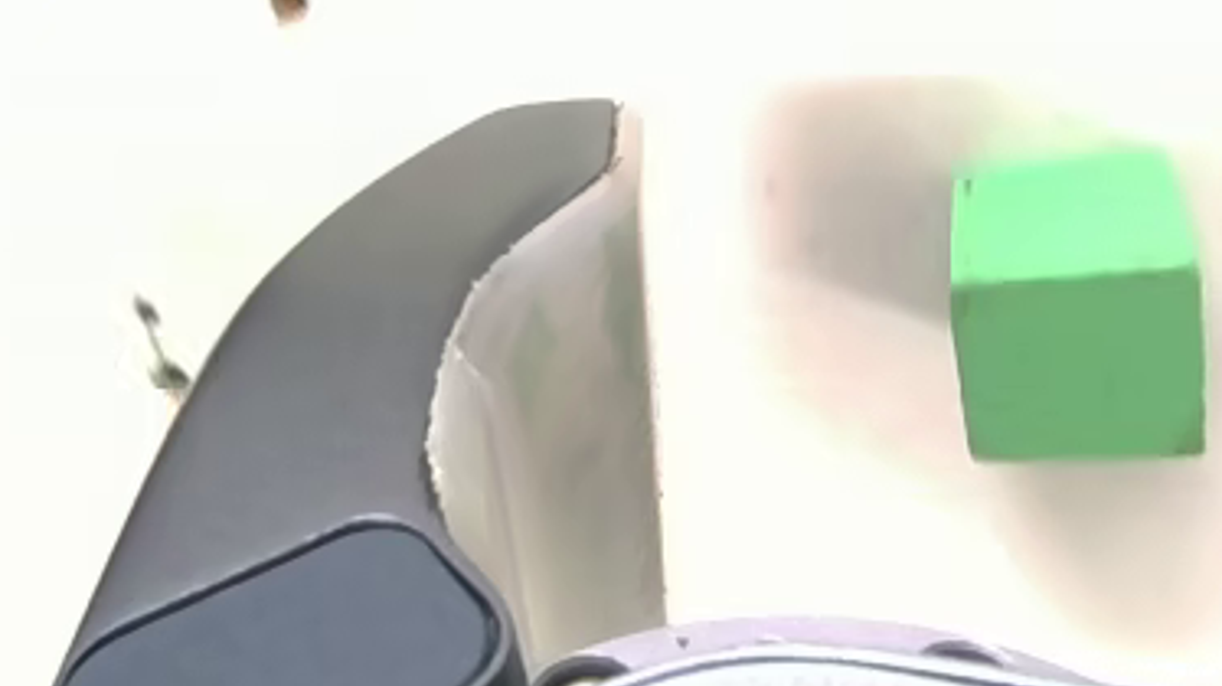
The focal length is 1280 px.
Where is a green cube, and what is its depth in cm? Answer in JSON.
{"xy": [1076, 289], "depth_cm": 20.5}
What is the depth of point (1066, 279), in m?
0.205
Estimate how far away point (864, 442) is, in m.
0.286
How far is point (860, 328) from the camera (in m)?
0.270
